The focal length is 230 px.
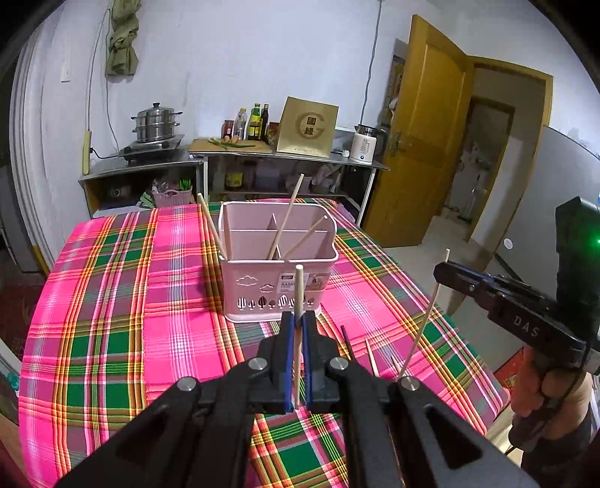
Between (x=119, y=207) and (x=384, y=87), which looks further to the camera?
(x=384, y=87)

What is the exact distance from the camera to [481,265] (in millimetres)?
2023

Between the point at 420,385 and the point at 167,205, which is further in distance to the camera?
the point at 167,205

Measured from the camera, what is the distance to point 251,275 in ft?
0.885

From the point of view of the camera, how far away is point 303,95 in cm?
129.4

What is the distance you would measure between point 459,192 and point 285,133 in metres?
3.310

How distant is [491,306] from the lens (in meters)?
0.110

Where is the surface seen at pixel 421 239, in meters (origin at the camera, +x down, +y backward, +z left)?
(-0.184, -2.049, -1.243)

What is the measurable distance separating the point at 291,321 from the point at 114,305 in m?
0.335

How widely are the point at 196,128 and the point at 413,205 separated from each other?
1741 mm

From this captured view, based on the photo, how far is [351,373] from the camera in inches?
2.87

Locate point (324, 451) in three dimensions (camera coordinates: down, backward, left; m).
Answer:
(0.209, -0.185, -0.031)

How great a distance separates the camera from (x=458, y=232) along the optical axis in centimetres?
263.9

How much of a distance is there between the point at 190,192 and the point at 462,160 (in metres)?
3.653

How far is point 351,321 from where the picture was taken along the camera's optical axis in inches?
13.44

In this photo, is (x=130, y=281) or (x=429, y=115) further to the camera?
(x=429, y=115)

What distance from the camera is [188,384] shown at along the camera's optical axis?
0.208ft

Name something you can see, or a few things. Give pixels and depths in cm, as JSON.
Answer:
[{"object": "plaid tabletop", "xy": [131, 300], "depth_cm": 29.4}, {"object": "pink divided caddy", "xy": [276, 282], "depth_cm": 28.3}]
